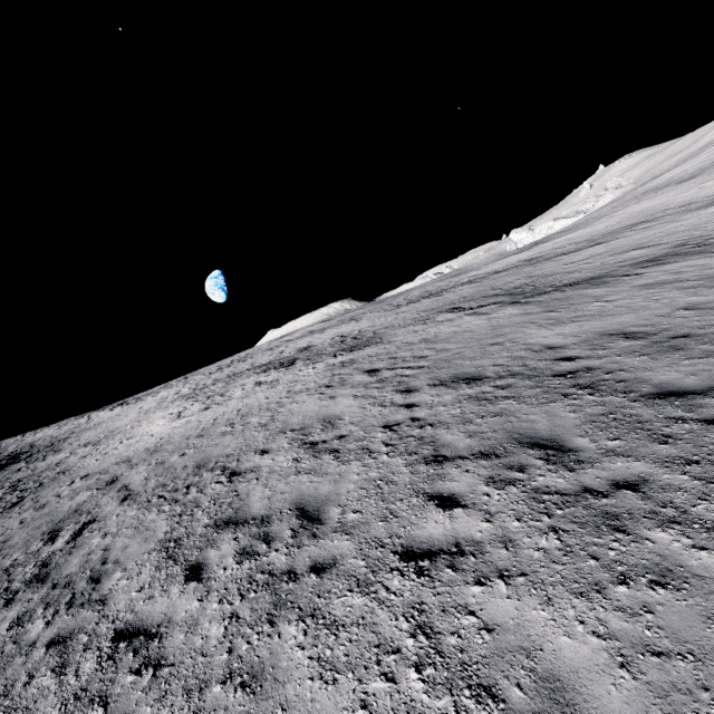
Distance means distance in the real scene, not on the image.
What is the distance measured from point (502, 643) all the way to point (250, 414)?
41.3ft

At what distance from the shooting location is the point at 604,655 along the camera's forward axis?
2.90 m

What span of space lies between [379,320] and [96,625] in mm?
26708

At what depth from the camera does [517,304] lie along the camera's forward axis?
57.6 feet

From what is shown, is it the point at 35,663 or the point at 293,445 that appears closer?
the point at 35,663

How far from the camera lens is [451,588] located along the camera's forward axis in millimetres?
3920

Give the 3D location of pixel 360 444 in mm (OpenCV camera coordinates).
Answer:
(89, 1993, 8125)

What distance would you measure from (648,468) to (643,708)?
2984 millimetres

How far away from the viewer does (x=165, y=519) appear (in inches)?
310

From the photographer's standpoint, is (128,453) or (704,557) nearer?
(704,557)

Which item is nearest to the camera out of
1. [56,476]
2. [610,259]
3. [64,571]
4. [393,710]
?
[393,710]

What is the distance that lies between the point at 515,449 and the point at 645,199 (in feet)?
175

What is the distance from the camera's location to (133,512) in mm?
8883

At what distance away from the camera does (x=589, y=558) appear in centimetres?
373

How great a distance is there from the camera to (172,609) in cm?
504

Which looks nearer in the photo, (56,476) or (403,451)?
(403,451)

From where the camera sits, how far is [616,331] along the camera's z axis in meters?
9.74

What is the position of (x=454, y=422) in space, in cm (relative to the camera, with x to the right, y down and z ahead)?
(209, 140, 764)

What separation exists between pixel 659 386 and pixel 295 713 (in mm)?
7369

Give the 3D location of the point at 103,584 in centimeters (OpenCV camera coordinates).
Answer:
(-446, 399, 628)

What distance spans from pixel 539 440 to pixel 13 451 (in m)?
54.2

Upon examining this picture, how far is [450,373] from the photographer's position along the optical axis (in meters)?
10.8

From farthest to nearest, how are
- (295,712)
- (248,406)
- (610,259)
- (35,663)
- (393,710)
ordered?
(610,259) → (248,406) → (35,663) → (295,712) → (393,710)
